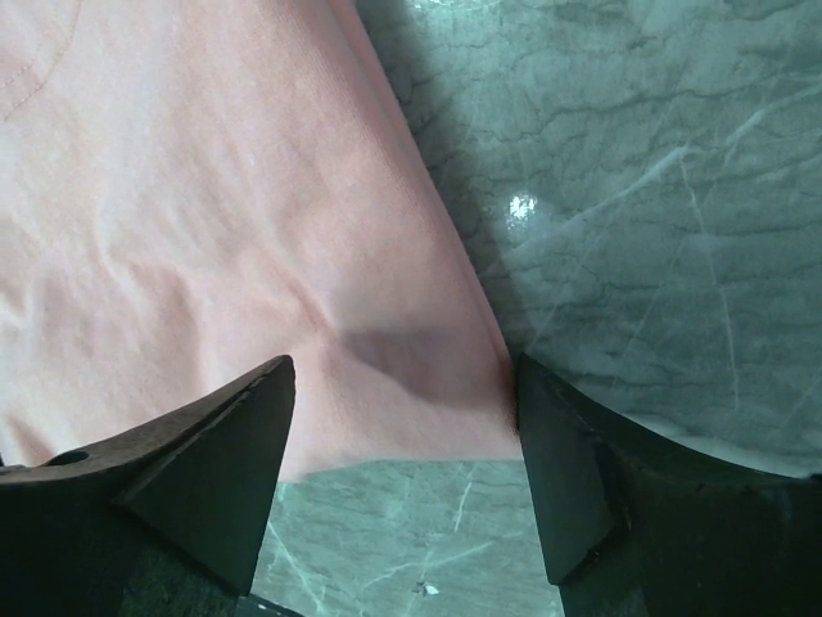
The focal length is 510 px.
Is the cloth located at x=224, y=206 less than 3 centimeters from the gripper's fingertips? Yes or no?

No.

